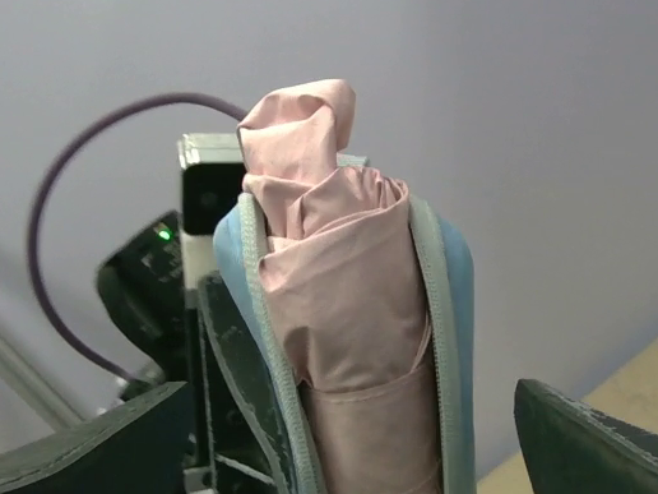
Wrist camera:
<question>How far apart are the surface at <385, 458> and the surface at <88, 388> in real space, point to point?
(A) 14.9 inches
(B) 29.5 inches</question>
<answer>(B)</answer>
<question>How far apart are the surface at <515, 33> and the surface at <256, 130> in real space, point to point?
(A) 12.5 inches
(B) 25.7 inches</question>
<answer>(B)</answer>
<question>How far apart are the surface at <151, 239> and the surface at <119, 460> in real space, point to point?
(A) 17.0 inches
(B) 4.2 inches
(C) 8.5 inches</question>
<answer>(C)</answer>
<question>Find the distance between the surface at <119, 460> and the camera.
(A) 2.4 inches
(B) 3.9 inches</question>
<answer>(B)</answer>
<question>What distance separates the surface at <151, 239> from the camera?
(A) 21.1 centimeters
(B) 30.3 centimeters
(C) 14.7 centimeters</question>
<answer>(B)</answer>
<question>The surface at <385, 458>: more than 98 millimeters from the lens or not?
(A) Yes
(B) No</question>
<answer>(A)</answer>
